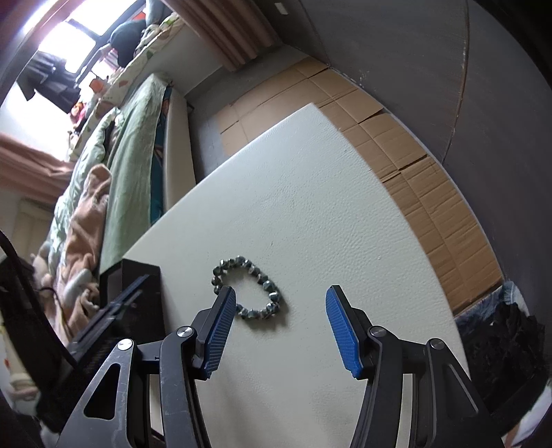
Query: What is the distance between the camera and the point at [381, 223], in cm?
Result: ~14.2 cm
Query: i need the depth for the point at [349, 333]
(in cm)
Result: ~7.6 cm
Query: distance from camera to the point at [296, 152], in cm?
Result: ~19.1 cm
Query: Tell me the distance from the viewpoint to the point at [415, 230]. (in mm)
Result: ~497 mm
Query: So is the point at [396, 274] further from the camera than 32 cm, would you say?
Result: no
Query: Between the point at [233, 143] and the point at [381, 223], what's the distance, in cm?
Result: ~94.3 cm
